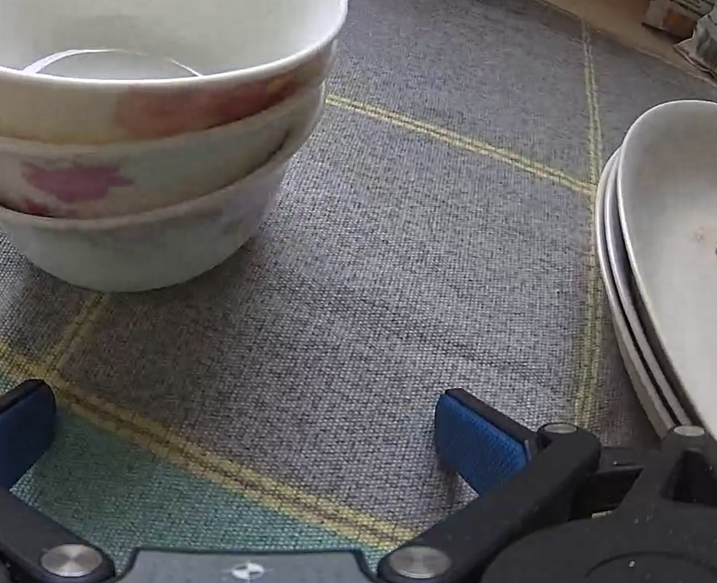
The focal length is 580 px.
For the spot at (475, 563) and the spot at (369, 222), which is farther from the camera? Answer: the spot at (369, 222)
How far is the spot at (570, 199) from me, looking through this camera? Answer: 0.225 meters
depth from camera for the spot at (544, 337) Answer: 0.183 meters
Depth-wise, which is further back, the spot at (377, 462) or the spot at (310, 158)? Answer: the spot at (310, 158)
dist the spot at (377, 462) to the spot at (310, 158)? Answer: 0.114 meters
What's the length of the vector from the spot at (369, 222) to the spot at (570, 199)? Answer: 0.088 meters
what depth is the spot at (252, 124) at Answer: 0.112 meters
